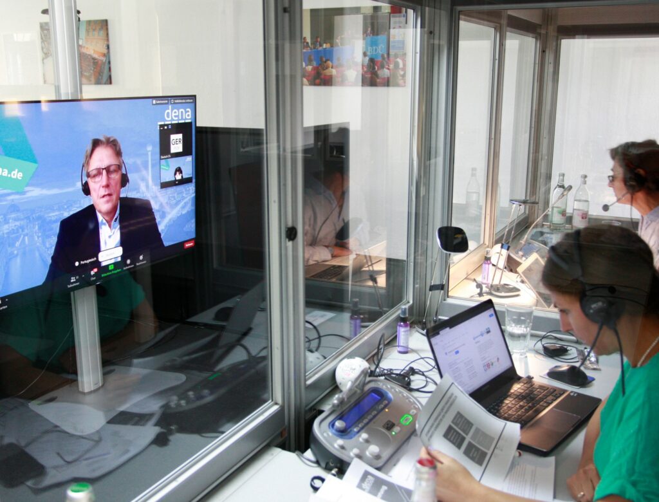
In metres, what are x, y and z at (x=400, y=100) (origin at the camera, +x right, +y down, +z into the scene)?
(0.29, -0.60, 2.57)

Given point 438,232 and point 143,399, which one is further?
point 438,232

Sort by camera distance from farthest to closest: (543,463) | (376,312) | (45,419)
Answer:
(376,312)
(45,419)
(543,463)

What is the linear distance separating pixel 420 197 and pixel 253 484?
1.49 metres

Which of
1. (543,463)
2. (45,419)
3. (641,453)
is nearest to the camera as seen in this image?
(641,453)

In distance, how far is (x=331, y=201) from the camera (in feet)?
7.49

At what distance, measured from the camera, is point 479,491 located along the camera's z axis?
1.40 metres

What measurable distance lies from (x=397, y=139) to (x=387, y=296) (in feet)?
2.12

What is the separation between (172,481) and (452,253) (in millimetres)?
1640

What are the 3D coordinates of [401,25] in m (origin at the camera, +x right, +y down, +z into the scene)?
(0.28, -0.87, 2.46)

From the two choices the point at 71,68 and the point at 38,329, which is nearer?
the point at 71,68

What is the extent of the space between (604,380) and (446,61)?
1.38m

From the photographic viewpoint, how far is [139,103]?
1.99m

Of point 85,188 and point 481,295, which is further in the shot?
point 481,295

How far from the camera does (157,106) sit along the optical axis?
2.08m

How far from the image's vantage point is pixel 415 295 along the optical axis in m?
2.77

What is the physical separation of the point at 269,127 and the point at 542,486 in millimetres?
1160

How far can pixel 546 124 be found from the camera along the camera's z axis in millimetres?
2627

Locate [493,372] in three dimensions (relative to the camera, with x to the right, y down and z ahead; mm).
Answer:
(526, 390, 2053)

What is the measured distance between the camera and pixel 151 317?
2.58 metres

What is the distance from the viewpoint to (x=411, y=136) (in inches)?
104

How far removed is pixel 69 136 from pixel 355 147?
1.04 meters

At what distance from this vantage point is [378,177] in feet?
8.40
